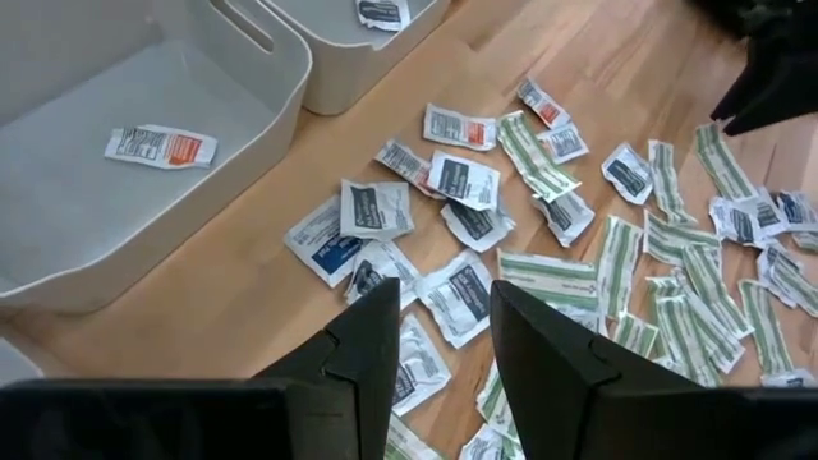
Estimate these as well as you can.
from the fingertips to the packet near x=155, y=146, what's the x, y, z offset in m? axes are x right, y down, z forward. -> [-0.176, -0.076, 0.157]
